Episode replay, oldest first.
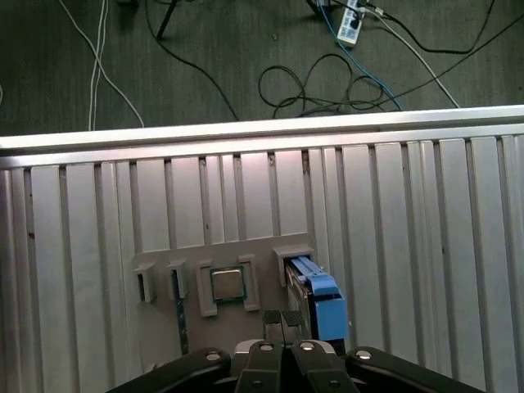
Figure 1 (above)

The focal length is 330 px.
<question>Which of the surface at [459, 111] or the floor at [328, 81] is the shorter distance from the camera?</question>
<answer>the surface at [459, 111]</answer>
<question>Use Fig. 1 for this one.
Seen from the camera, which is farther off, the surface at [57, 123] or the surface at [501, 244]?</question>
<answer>the surface at [57, 123]</answer>
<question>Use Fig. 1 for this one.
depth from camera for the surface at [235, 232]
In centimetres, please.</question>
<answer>approximately 37.5 centimeters</answer>
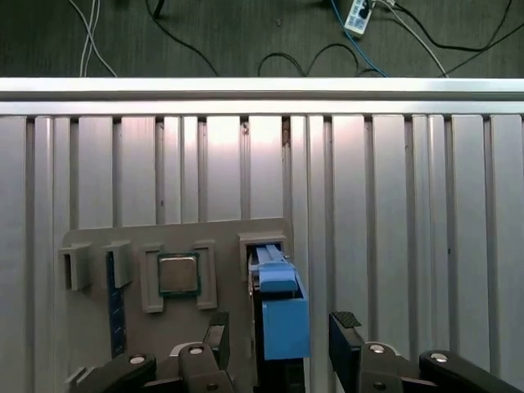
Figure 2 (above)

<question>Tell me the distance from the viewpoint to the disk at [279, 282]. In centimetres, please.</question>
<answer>approximately 14.4 centimeters</answer>
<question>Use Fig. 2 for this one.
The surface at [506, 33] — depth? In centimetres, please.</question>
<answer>approximately 121.5 centimeters</answer>
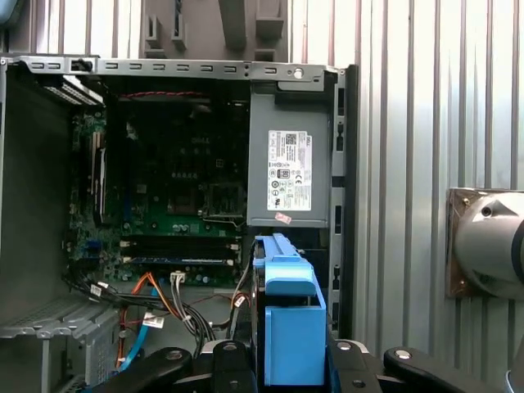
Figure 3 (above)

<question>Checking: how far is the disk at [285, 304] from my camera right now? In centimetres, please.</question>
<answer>approximately 11.3 centimeters</answer>
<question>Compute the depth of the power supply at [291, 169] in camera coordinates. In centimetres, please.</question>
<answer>approximately 31.7 centimeters</answer>
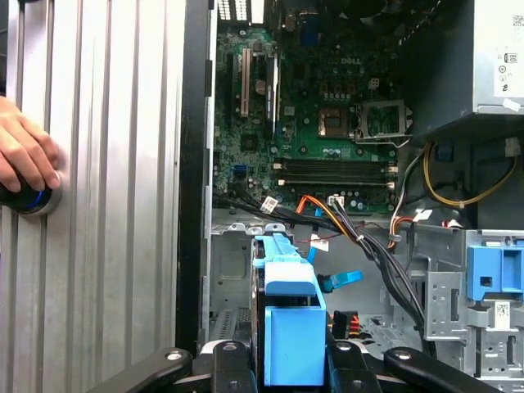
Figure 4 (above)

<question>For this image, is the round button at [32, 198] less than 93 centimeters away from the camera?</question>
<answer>yes</answer>
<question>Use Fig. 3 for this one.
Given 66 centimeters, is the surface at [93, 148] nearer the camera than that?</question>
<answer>yes</answer>
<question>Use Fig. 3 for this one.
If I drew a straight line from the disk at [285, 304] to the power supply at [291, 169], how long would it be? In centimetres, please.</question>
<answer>approximately 21.6 centimeters</answer>
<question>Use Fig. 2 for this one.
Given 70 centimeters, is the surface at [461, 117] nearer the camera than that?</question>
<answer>yes</answer>
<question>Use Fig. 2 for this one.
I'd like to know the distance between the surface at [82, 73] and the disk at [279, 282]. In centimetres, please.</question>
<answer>approximately 128.0 centimeters</answer>
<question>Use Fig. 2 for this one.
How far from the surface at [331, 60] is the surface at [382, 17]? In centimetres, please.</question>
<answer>approximately 25.7 centimeters</answer>
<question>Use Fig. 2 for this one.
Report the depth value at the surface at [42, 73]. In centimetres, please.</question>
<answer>approximately 113.8 centimeters</answer>
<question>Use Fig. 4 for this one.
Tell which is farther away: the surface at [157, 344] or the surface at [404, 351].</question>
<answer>the surface at [157, 344]</answer>
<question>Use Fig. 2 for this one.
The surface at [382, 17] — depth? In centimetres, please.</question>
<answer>approximately 118.5 centimeters</answer>
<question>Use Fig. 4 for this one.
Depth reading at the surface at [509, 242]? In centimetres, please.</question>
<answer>approximately 28.3 centimeters</answer>
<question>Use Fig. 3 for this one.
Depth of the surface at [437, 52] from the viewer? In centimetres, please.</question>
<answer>approximately 48.4 centimeters</answer>
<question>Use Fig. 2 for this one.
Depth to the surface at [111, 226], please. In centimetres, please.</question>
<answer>approximately 30.1 centimeters</answer>
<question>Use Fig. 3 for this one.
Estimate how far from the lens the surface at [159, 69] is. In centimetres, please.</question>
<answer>approximately 30.1 centimeters</answer>
